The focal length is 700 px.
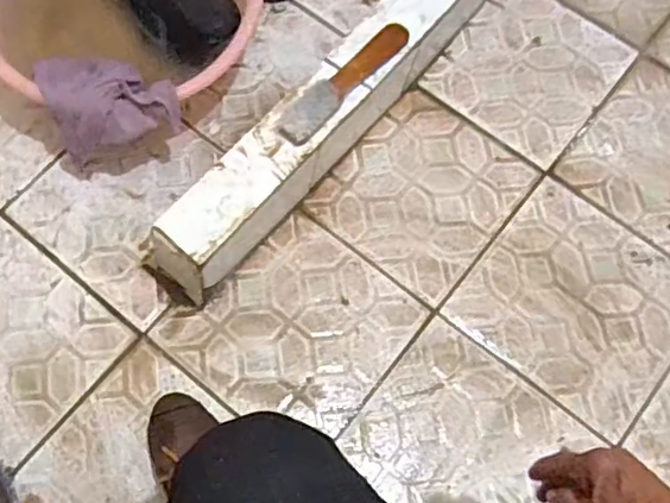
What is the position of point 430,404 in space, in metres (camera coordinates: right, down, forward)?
(0.107, 0.179, 0.824)

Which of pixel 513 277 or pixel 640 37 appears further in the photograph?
pixel 640 37

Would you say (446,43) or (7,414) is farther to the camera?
(446,43)

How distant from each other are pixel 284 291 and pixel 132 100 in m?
0.289

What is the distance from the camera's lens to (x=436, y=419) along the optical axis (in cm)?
82.0

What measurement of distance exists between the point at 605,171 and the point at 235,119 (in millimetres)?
489

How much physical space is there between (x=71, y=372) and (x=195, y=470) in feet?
1.382

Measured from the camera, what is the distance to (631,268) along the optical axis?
3.018ft

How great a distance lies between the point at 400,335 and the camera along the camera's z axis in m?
0.854

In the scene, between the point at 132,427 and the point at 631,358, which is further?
the point at 631,358

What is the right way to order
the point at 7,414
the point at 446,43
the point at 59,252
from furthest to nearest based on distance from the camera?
the point at 446,43 > the point at 59,252 > the point at 7,414

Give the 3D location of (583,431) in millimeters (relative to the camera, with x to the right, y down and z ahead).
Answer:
(279, 207, 835)

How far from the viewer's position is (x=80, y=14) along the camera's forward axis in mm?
889

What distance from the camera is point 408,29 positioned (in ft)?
2.880

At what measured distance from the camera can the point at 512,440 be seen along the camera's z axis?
0.821 m

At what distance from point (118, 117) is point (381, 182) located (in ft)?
1.135

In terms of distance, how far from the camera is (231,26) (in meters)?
0.871

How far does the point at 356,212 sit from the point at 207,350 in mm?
260

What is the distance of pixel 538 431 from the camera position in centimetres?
82.9

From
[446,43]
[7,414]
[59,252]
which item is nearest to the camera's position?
[7,414]

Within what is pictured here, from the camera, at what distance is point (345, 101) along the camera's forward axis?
812 millimetres

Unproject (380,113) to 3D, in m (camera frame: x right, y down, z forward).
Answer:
(0.056, -0.183, 0.955)

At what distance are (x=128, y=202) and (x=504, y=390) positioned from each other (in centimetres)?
51.3
